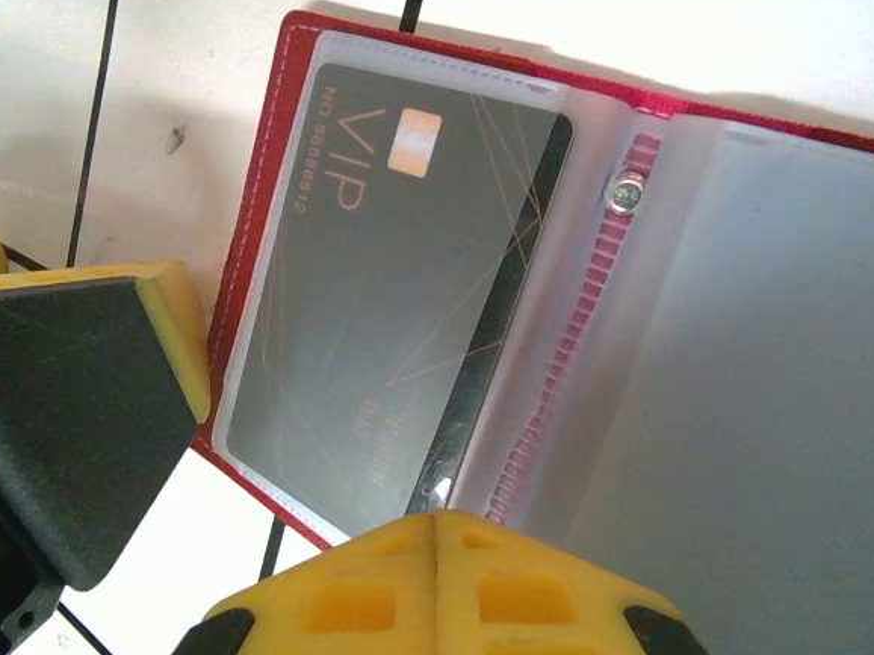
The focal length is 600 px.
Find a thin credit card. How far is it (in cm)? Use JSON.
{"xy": [419, 186], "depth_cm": 10.7}
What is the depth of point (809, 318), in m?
0.084
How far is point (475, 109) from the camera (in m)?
0.101
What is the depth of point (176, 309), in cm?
12.3
